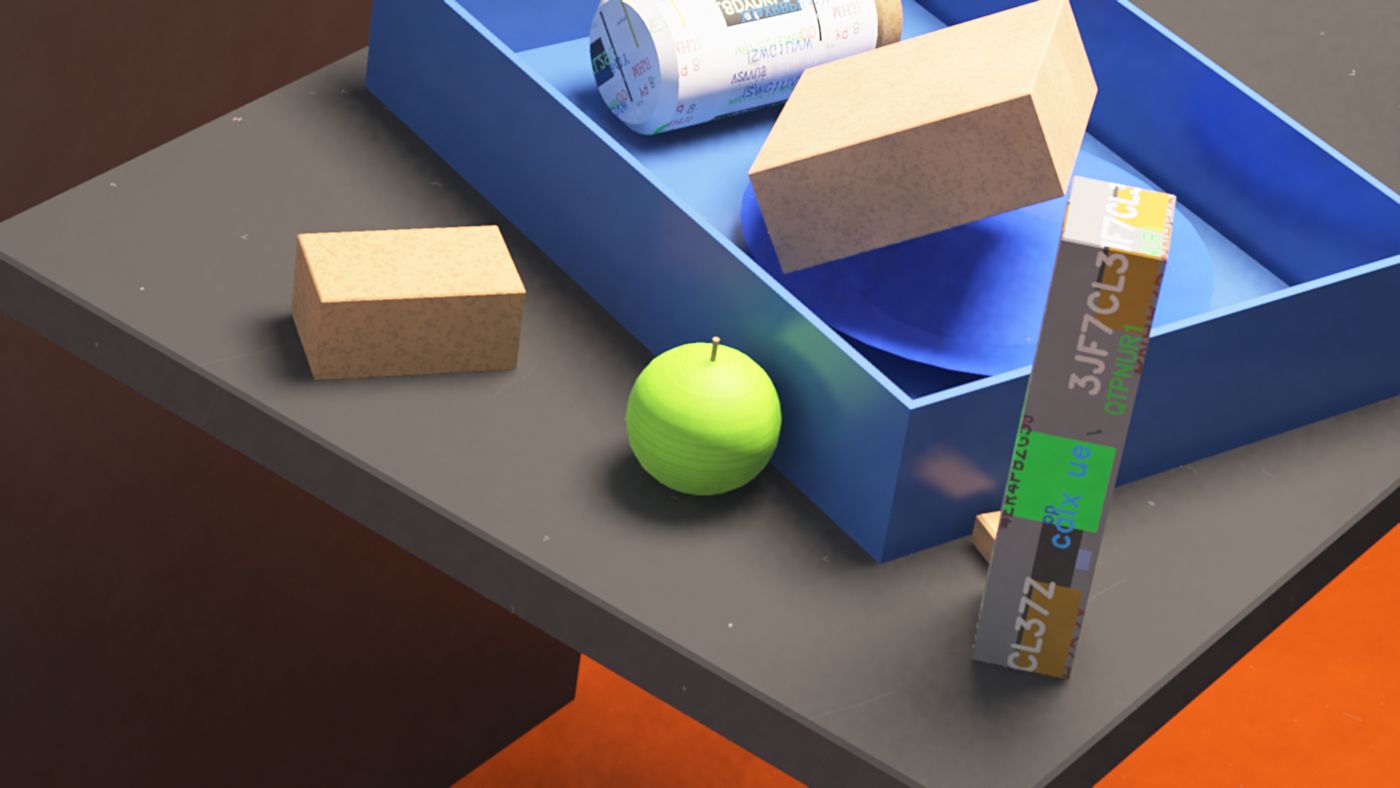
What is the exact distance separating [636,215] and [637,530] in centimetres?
15.7

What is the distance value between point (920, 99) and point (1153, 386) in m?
0.16

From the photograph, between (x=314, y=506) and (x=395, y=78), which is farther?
(x=314, y=506)

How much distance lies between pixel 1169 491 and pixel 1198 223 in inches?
8.49

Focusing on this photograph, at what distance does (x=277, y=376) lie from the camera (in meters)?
1.55

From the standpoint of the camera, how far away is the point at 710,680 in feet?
4.71

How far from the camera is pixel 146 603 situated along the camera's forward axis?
2109 millimetres

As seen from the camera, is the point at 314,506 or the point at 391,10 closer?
the point at 391,10

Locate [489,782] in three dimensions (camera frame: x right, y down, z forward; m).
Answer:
(-0.139, 0.257, 2.509)

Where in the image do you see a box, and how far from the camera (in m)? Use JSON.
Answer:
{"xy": [926, 135], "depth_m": 1.553}

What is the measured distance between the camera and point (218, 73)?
76.68 inches

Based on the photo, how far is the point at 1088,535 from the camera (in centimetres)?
141.5

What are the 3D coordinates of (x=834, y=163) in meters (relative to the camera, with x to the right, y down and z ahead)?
(0.055, -0.095, 1.565)

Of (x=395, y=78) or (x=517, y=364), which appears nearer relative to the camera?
(x=517, y=364)

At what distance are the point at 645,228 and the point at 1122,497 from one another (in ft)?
0.74

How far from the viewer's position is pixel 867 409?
1482mm

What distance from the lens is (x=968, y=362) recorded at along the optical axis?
5.229 ft

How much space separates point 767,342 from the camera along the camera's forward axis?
152.8 cm
